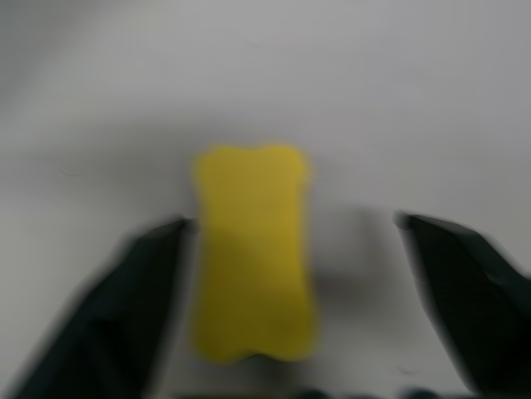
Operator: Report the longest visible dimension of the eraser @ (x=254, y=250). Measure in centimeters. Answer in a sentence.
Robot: From one end to the other, the eraser @ (x=254, y=250) is roughly 6.3 centimetres.
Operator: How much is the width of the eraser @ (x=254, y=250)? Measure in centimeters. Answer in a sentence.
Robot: To grasp the eraser @ (x=254, y=250), the gripper must open about 3.0 centimetres.
